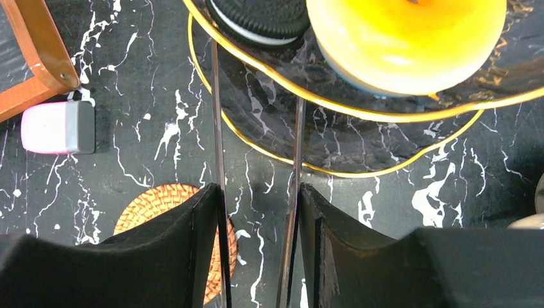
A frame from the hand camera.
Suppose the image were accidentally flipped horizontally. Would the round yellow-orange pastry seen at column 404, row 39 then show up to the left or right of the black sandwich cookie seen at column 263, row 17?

Left

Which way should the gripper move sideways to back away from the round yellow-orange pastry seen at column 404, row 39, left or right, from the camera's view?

Left

